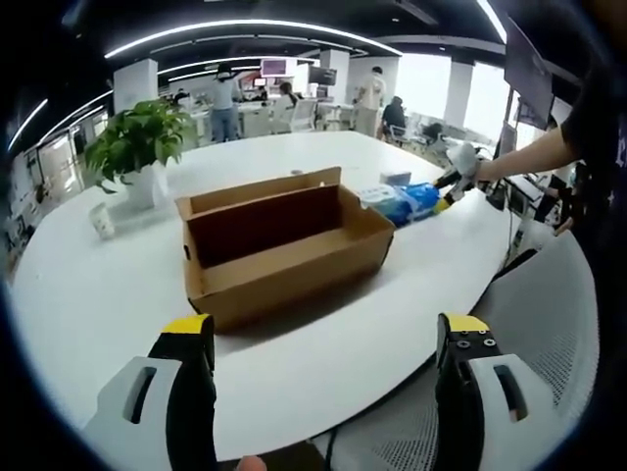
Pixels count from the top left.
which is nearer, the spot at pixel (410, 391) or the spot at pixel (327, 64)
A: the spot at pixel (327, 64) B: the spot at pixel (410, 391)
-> B
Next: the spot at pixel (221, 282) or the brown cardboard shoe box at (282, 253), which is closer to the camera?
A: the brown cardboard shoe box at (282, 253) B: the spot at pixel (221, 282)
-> B
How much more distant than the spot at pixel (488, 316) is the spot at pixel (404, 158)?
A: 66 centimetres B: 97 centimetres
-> A
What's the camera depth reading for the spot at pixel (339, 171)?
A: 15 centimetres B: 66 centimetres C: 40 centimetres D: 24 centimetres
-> C
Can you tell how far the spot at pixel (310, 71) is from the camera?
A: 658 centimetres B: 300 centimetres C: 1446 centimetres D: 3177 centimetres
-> B
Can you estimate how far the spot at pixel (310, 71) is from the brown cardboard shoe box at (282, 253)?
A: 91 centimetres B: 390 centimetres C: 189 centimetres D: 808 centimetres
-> B
